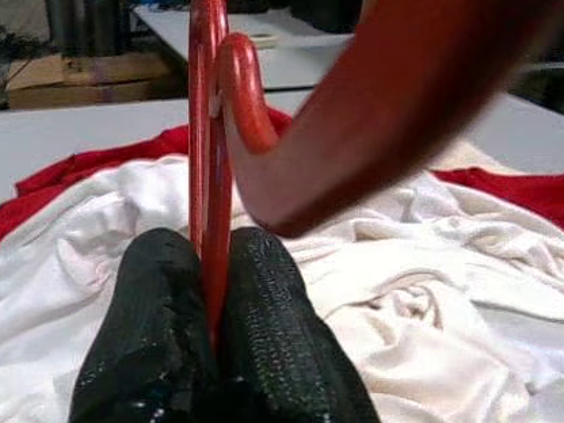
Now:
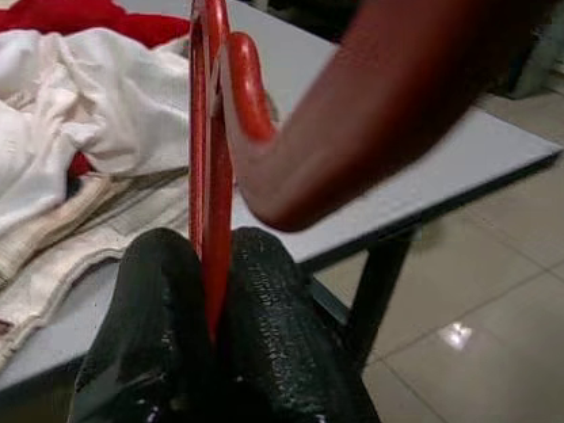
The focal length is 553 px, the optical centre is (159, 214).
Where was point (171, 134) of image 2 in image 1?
out of view
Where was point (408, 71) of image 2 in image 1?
on the gripper
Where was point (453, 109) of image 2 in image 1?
on the gripper
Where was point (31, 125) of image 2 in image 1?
out of view
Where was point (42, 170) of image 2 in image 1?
out of view
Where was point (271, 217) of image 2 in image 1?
on the gripper
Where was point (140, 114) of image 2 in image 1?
out of view
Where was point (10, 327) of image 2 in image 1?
out of view
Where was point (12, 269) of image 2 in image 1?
out of view
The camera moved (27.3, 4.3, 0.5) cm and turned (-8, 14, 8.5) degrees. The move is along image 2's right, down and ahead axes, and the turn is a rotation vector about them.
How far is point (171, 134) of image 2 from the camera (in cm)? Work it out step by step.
In image 1: out of view, so can't triangulate
Depth by eye ≈ 29.0 cm
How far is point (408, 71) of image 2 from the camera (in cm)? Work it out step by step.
In image 1: it moves with the camera, so can't triangulate
Depth by eye ≈ 4.4 cm
